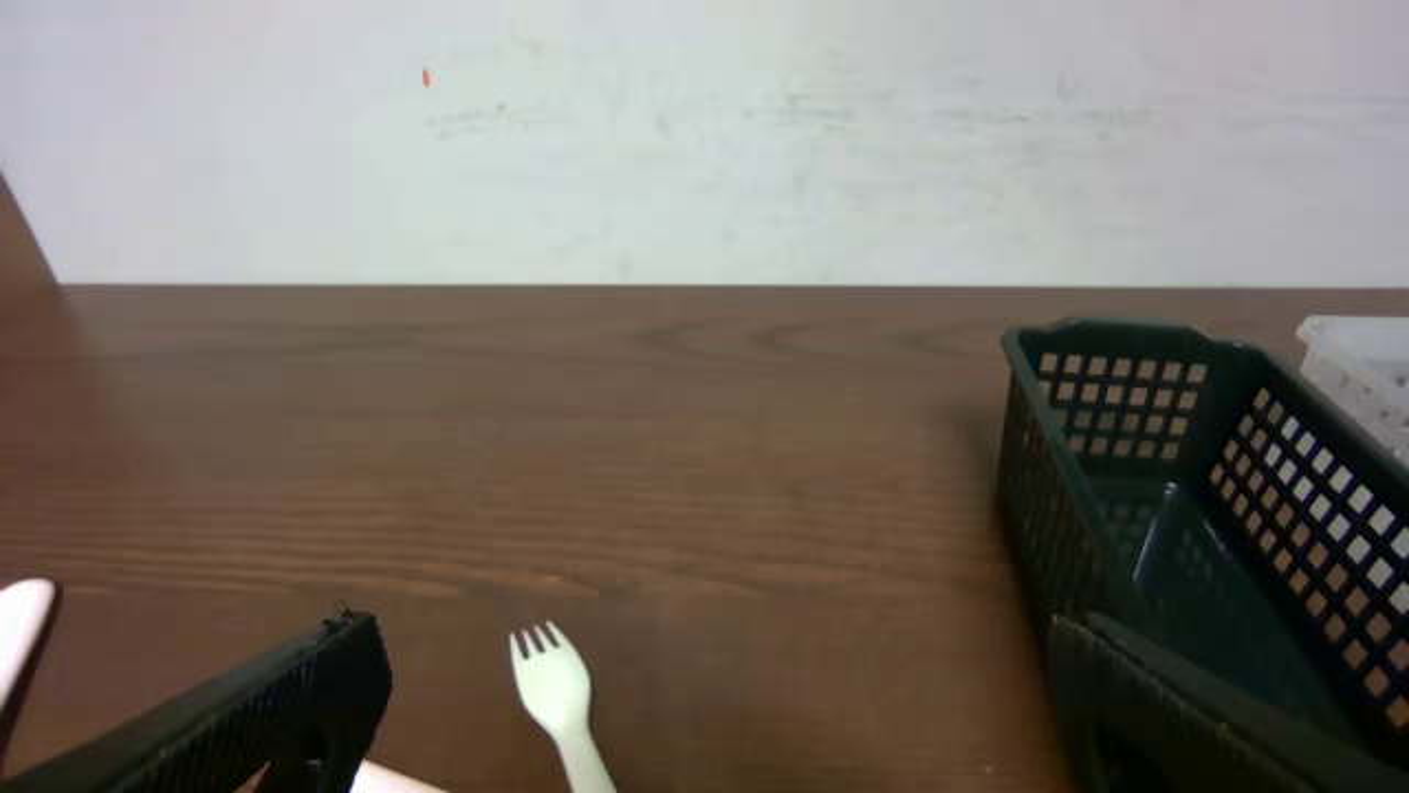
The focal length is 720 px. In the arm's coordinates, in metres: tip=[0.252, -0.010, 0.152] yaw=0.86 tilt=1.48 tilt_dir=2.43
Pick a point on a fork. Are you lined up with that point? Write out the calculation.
Fork: pixel (560, 703)
Spot straight below the gripper: below the picture
Offset right in the picture ≈ -0.053 m
Offset up in the picture ≈ 0.105 m
Picture right, in the arm's axes = (cos(yaw), sin(yaw)) = (cos(0.86), sin(0.86)) = (0.652, 0.758)
Picture up, in the arm's axes = (-sin(yaw), cos(yaw)) = (-0.758, 0.652)
Move = offset right * picture right + offset up * picture up = -0.053 * (0.652, 0.758) + 0.105 * (-0.758, 0.652) = (-0.114, 0.028) m
Goal = tip + move = (0.252, -0.010) + (-0.114, 0.028) = (0.138, 0.018) m
Length of the move = sqrt((-0.114)^2 + 0.028^2) = 0.117 m
Lined up (within 0.02 m)? 0.117 >= 0.02, so no
